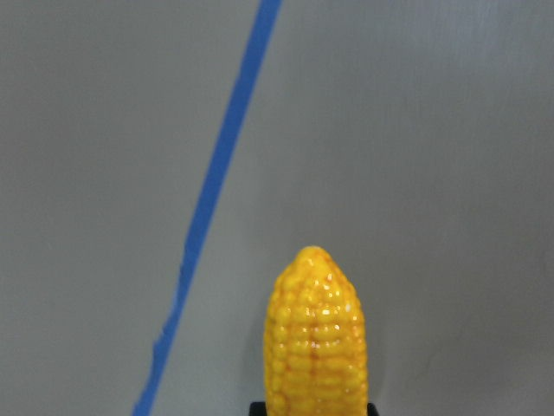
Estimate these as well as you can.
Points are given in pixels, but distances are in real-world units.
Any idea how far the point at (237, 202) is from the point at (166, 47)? It's about 97 millimeters.
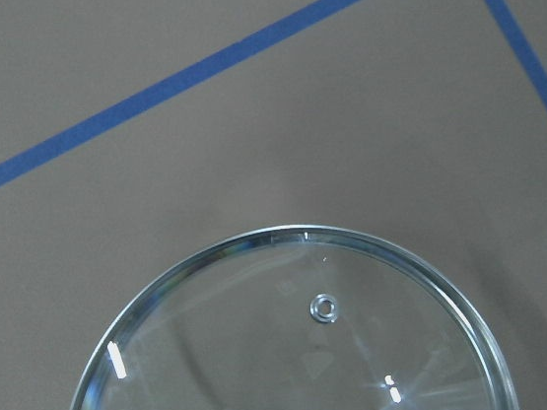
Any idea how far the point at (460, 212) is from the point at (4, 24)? It's about 252 millimeters.
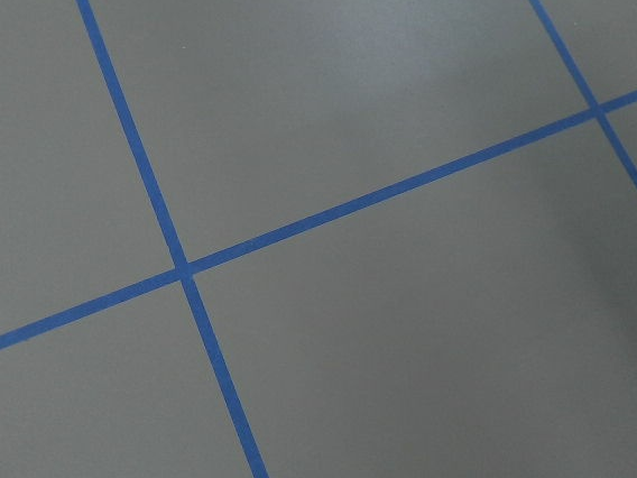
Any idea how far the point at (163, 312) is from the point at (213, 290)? It's about 41 millimeters.
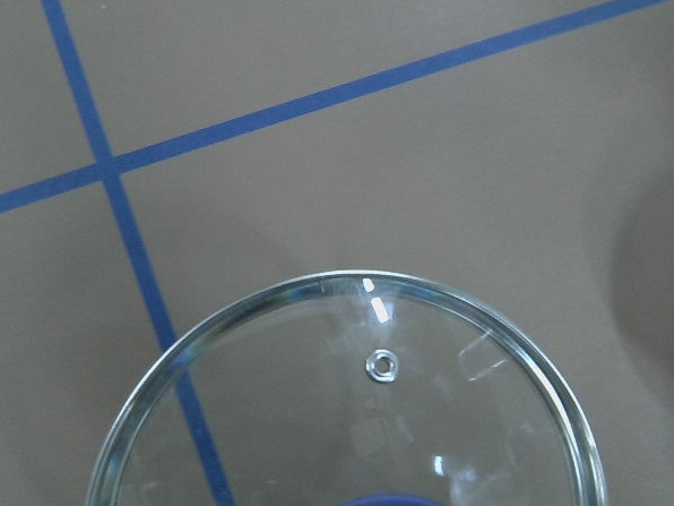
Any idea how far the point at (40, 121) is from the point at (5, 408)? It's about 155 millimeters.
